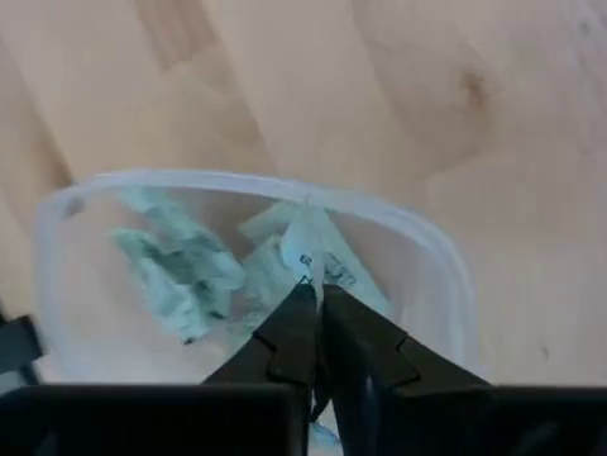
The range from the camera to the Stevia sachet seen at (306, 253) is 15 centimeters.
From the viewpoint of this photo, pixel (426, 18) is 13 centimeters away.
The direct distance between pixel (426, 18) and the Stevia sachet seen at (306, 253) works out to 9 centimeters.
